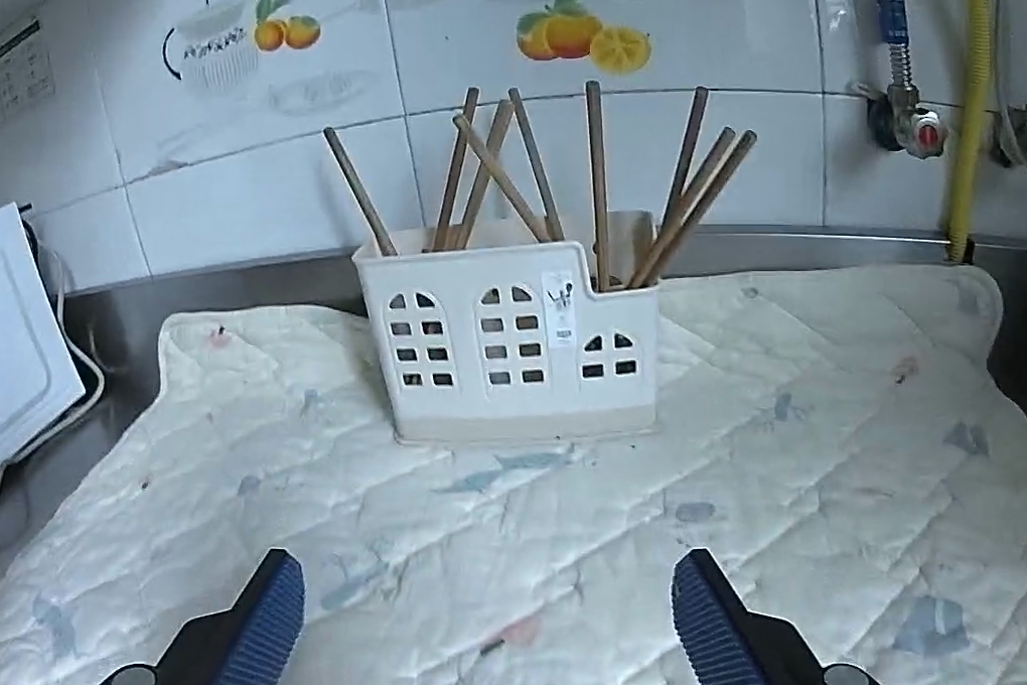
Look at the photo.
### need width of the white perforated plastic utensil caddy
Round it.
19cm.

### Please give distance of the yellow hose located at (975, 107) from the white perforated plastic utensil caddy located at (498, 344). Round it.
41cm.

